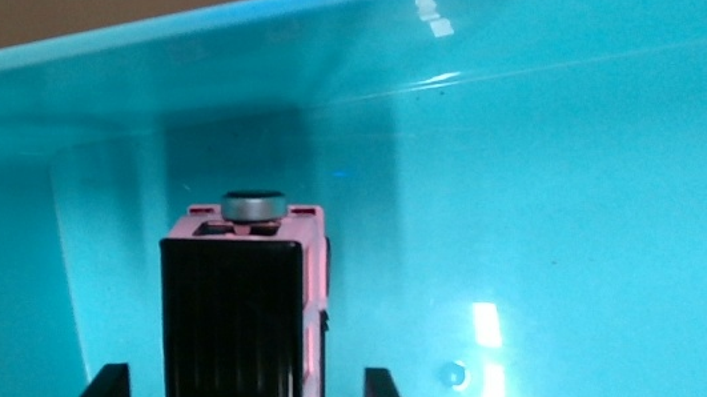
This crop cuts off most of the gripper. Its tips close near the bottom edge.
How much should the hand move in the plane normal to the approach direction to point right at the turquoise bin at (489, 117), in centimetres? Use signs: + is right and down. (8.6, -8.7)
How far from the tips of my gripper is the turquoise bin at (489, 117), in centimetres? 12.7
